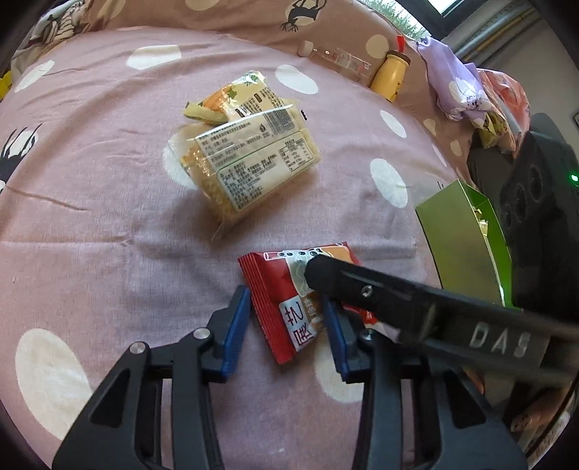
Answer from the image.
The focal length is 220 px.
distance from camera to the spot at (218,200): 115 mm
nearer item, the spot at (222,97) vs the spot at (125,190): the spot at (125,190)
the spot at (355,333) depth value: 81 mm
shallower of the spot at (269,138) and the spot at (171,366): the spot at (171,366)
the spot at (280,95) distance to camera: 213 mm
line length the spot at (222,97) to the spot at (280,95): 104 mm
